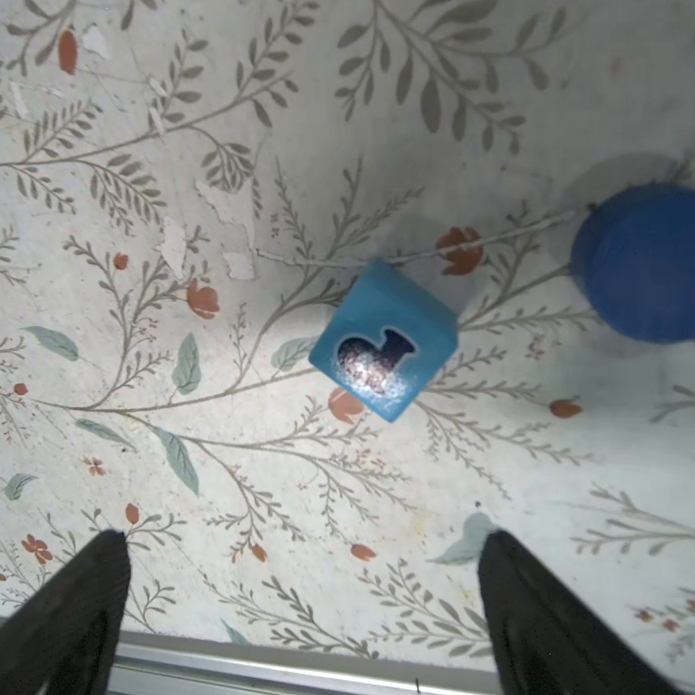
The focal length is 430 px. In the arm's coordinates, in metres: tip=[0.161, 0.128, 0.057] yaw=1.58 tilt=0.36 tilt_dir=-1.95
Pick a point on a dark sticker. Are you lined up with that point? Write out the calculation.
Dark sticker: at (388, 351)
Spot straight below the gripper: (351, 424)
Offset right in the picture ≈ 0.012 m
Offset up in the picture ≈ 0.034 m
Picture right, in the arm's axes = (cos(yaw), sin(yaw)) = (cos(1.58), sin(1.58)) = (-0.009, 1.000)
Picture up, in the arm's axes = (-sin(yaw), cos(yaw)) = (-1.000, -0.009)
Move = offset right * picture right + offset up * picture up = 0.012 * (-0.009, 1.000) + 0.034 * (-1.000, -0.009) = (-0.034, 0.012) m
New position = tip + move = (0.161, 0.128) + (-0.034, 0.012) = (0.127, 0.140) m
Distance to move = sqrt((-0.034)^2 + 0.012^2) = 0.036 m
Lined up (within 0.02 m)? 0.036 >= 0.02, so no
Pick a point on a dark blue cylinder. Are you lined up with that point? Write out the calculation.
Dark blue cylinder: at (669, 262)
Spot straight below the gripper: (351, 424)
Offset right in the picture ≈ 0.067 m
Offset up in the picture ≈ 0.058 m
Picture right, in the arm's axes = (cos(yaw), sin(yaw)) = (cos(1.58), sin(1.58)) = (-0.009, 1.000)
Picture up, in the arm's axes = (-sin(yaw), cos(yaw)) = (-1.000, -0.009)
Move = offset right * picture right + offset up * picture up = 0.067 * (-0.009, 1.000) + 0.058 * (-1.000, -0.009) = (-0.059, 0.066) m
New position = tip + move = (0.161, 0.128) + (-0.059, 0.066) = (0.102, 0.194) m
Distance to move = sqrt((-0.059)^2 + 0.066^2) = 0.089 m
Lined up (within 0.02 m)? 0.089 >= 0.02, so no
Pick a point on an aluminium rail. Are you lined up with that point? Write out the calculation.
Aluminium rail: at (245, 658)
Spot straight below the gripper: (351, 424)
Offset right in the picture ≈ -0.046 m
Offset up in the picture ≈ -0.130 m
Picture right, in the arm's axes = (cos(yaw), sin(yaw)) = (cos(1.58), sin(1.58)) = (-0.009, 1.000)
Picture up, in the arm's axes = (-sin(yaw), cos(yaw)) = (-1.000, -0.009)
Move = offset right * picture right + offset up * picture up = -0.046 * (-0.009, 1.000) + (-0.130) * (-1.000, -0.009) = (0.130, -0.045) m
New position = tip + move = (0.161, 0.128) + (0.130, -0.045) = (0.291, 0.083) m
Distance to move = sqrt(0.130^2 + (-0.045)^2) = 0.138 m
Lined up (within 0.02 m)? 0.138 >= 0.02, so no
